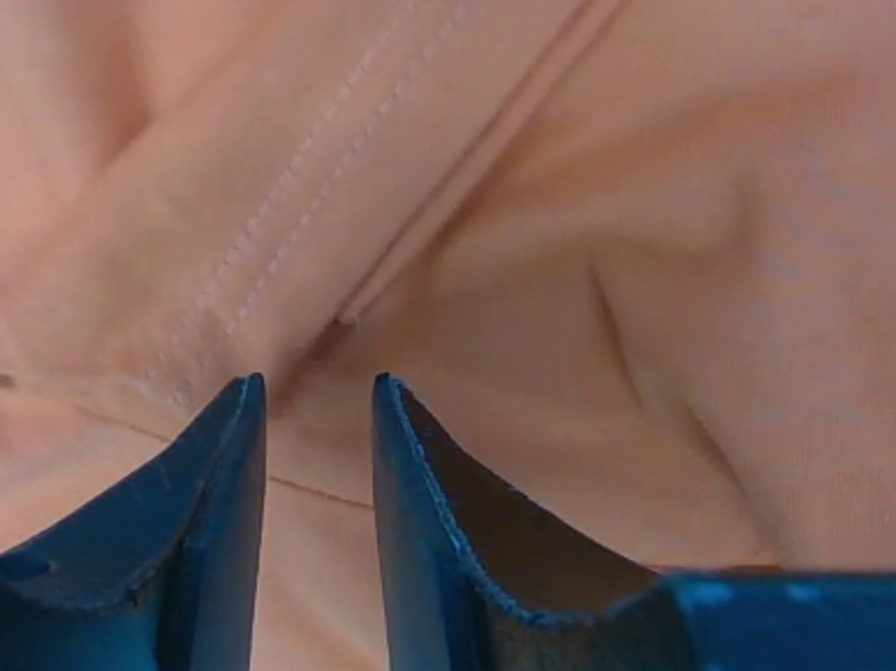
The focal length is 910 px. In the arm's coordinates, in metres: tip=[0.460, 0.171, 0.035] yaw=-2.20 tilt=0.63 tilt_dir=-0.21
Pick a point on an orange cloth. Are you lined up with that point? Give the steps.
Orange cloth: at (40, 79)
Going straight down, the gripper lands at: (344, 361)
Error right in the picture ≈ -0.058 m
Error up in the picture ≈ 0.049 m
Picture right, in the arm's axes = (cos(yaw), sin(yaw)) = (cos(-2.20), sin(-2.20)) = (-0.589, -0.808)
Picture up, in the arm's axes = (-sin(yaw), cos(yaw)) = (0.808, -0.589)
Move = error right × picture right + error up × picture up = -0.058 × (-0.589, -0.808) + 0.049 × (0.808, -0.589) = (0.074, 0.018) m
New position = tip + move = (0.460, 0.171) + (0.074, 0.018) = (0.534, 0.189) m
Distance to move = √(0.074² + 0.018²) = 0.076 m
Lined up (within 0.02 m)? 0.076 ≥ 0.02, so no
